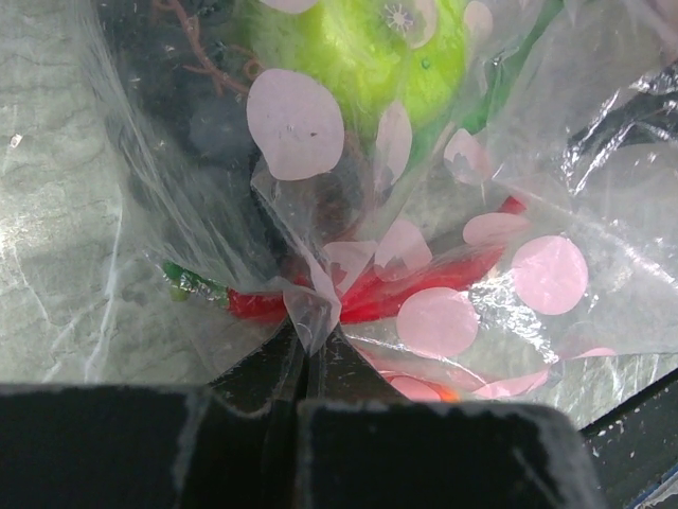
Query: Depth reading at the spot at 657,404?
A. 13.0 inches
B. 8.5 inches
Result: A
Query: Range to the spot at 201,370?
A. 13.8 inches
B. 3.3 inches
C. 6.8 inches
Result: C
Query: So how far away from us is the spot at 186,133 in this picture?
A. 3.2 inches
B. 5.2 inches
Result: B
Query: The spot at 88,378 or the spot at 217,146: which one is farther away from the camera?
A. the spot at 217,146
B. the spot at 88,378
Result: B
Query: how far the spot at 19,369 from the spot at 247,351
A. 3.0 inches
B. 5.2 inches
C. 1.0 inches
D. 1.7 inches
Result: A
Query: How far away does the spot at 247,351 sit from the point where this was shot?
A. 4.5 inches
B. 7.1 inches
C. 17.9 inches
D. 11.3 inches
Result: B
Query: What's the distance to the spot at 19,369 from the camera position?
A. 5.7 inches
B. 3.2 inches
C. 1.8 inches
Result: A
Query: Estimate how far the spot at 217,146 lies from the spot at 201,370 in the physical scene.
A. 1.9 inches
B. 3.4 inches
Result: B
